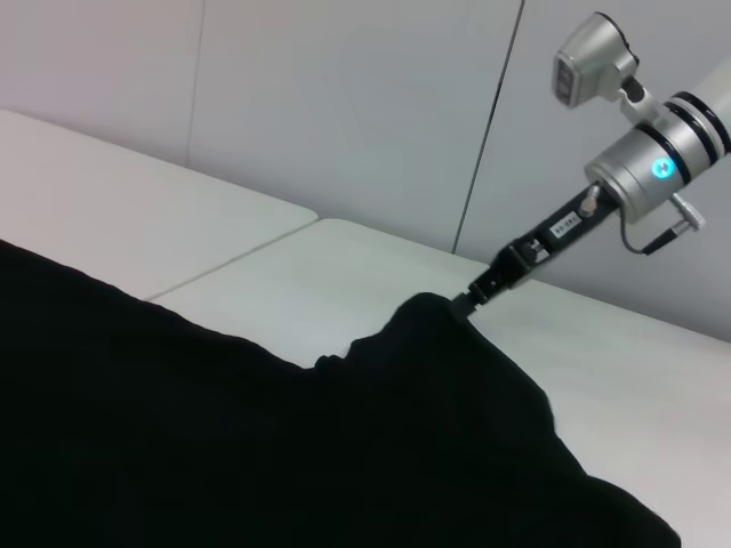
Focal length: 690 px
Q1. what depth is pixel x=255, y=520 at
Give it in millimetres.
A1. 351

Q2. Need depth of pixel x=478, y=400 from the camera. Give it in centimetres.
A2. 49.1

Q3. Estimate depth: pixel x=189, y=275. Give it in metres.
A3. 0.615

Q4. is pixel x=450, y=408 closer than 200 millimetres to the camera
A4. no

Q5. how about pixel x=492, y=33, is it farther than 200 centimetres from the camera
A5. no

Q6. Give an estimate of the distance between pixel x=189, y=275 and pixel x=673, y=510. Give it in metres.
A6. 0.415

